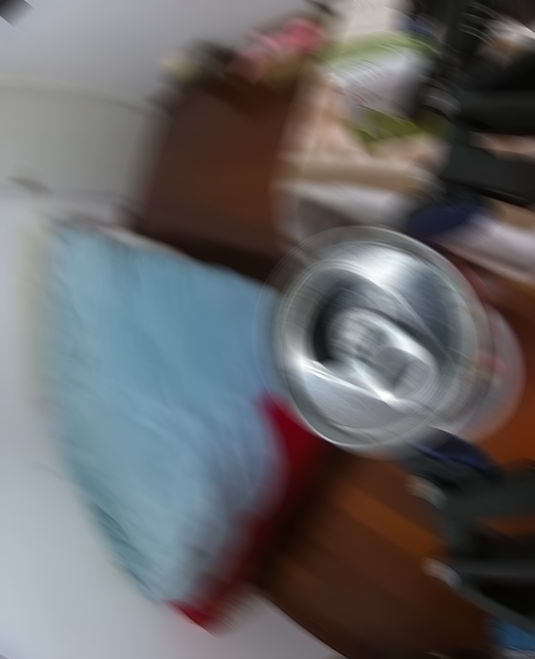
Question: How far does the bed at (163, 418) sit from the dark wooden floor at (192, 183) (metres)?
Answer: 1.383 metres

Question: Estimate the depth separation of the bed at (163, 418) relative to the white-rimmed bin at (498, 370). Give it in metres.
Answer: 0.125 metres

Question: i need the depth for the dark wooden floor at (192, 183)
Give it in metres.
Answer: 1.477 metres

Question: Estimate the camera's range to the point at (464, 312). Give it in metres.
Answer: 0.059 metres

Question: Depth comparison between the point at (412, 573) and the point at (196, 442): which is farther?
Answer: the point at (412, 573)

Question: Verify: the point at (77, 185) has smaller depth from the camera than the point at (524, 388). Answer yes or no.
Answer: no

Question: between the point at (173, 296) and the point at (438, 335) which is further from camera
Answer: the point at (173, 296)

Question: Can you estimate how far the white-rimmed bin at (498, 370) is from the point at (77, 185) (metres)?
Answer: 2.595 metres

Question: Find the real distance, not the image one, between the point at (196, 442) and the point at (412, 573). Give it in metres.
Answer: 0.897 metres

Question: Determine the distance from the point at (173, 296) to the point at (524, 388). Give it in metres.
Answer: 0.794 metres

